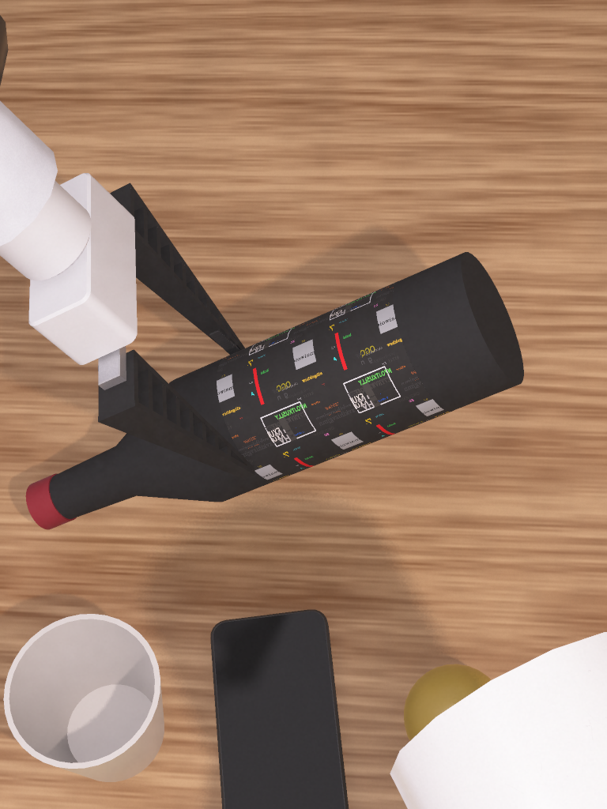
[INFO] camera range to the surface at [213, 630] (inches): 33.9
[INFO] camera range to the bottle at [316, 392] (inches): 30.4
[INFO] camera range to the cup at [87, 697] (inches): 33.6
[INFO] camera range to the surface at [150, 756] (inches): 32.3
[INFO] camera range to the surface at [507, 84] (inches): 41.0
